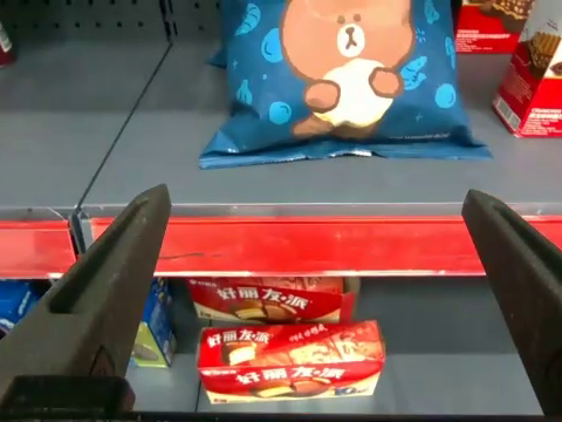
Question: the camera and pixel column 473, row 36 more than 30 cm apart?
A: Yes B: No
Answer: A

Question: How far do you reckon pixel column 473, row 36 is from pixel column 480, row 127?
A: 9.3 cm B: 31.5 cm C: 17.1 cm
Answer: C

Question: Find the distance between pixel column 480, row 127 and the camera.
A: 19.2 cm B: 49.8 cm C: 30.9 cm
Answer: C

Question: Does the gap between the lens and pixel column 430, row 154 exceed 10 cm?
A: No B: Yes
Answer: B

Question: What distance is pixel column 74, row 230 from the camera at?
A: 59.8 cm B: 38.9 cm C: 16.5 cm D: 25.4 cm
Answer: D

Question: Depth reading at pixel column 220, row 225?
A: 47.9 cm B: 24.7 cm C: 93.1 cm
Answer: B

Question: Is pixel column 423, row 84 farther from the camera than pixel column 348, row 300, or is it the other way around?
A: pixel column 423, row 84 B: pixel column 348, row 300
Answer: B

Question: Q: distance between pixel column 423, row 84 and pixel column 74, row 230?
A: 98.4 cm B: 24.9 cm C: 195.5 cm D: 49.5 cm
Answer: B

